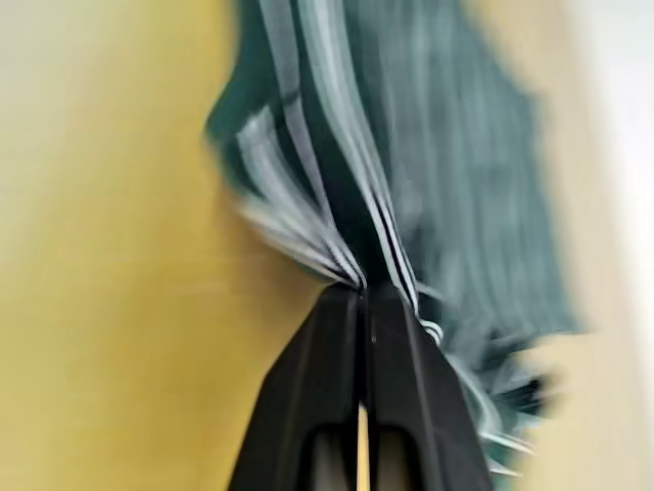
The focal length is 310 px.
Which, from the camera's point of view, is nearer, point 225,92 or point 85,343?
point 85,343

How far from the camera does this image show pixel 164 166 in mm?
97

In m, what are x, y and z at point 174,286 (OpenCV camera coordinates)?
(-0.049, 0.007, 0.095)

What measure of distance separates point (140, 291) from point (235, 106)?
74mm

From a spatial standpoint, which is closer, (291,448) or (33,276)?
(291,448)

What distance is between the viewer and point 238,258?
4.17 inches

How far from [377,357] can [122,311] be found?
0.072 metres

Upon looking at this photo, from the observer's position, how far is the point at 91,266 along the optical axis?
8.4 cm

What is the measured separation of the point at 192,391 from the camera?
0.095m

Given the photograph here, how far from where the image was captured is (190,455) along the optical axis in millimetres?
93

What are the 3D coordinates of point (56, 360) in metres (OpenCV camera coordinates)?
(-0.070, 0.025, 0.077)

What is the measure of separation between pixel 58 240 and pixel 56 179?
16 millimetres

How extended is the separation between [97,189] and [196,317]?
4.5cm

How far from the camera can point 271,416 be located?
60 millimetres

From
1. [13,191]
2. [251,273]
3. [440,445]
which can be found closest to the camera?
[440,445]

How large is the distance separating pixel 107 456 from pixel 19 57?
0.107 m

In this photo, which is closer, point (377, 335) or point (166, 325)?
point (377, 335)

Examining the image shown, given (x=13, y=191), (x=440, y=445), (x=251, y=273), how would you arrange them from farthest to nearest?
(x=251, y=273)
(x=13, y=191)
(x=440, y=445)

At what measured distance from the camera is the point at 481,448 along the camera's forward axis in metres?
0.054

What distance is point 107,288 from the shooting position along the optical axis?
0.085 meters

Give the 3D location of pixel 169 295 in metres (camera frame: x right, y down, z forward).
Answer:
(-0.050, 0.010, 0.094)

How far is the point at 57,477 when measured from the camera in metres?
0.074
